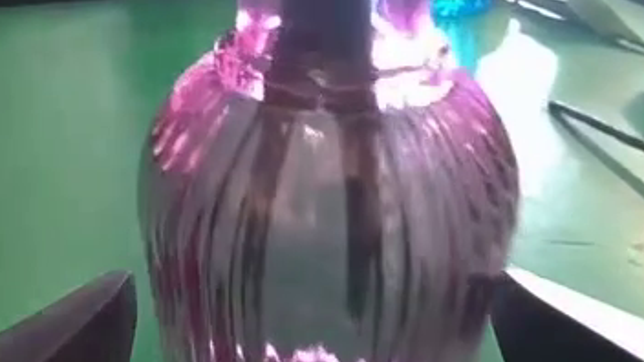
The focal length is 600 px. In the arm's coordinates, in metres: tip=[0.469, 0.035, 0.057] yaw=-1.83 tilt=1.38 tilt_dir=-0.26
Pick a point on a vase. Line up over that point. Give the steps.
Vase: pixel (321, 242)
Spot straight below the gripper: (330, 301)
Offset right in the image ≈ -0.004 m
Offset up in the image ≈ -0.016 m, after correcting for the viewing angle (in raw pixels, the point is above the landing spot)
Image right, in the arm's axes = (cos(yaw), sin(yaw)) = (cos(-1.83), sin(-1.83)) = (-0.256, -0.967)
Image up, in the arm's axes = (-sin(yaw), cos(yaw)) = (0.967, -0.256)
Move = offset right · image right + offset up · image up = -0.004 · (-0.256, -0.967) + (-0.016) · (0.967, -0.256) = (-0.014, 0.008) m
New position = tip + move = (0.469, 0.035) + (-0.014, 0.008) = (0.455, 0.043) m
Distance to move = √((-0.014)² + 0.008²) = 0.016 m
Lined up before moving (within 0.02 m)? 0.016 < 0.02, so yes
